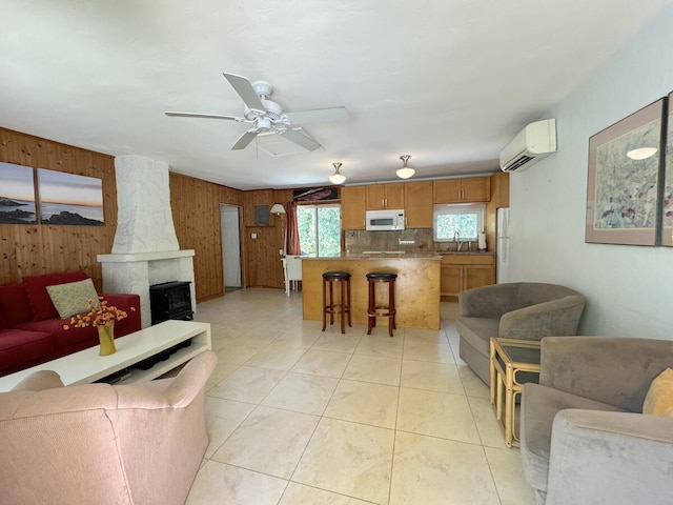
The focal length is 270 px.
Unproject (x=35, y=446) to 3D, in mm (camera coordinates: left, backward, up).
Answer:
(937, -828, -603)

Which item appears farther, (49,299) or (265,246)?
(265,246)

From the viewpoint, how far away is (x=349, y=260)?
3.81 m

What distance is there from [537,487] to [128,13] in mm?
2869

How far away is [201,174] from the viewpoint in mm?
4840

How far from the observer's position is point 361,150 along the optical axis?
3.64 metres

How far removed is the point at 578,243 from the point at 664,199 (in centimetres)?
77

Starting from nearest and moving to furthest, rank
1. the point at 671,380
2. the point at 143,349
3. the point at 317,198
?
the point at 671,380
the point at 143,349
the point at 317,198

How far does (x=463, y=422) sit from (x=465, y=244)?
4178mm

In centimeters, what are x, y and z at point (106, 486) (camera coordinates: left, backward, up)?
(79, -91, -80)

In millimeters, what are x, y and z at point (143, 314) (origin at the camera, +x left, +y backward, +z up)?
(2660, -3668, -848)

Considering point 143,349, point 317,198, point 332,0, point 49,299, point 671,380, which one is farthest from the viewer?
point 317,198

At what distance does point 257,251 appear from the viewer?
6.71 metres

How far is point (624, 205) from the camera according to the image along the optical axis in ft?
5.27

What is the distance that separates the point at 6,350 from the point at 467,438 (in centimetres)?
336

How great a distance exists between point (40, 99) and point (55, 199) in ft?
4.88

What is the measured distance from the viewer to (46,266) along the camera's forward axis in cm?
313

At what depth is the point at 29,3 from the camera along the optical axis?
4.24 ft

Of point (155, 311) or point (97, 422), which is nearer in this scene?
point (97, 422)

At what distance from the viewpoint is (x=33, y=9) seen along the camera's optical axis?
132 cm

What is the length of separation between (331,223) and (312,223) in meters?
0.47

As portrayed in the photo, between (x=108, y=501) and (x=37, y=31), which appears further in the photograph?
(x=37, y=31)

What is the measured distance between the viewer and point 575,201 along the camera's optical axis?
2117 millimetres
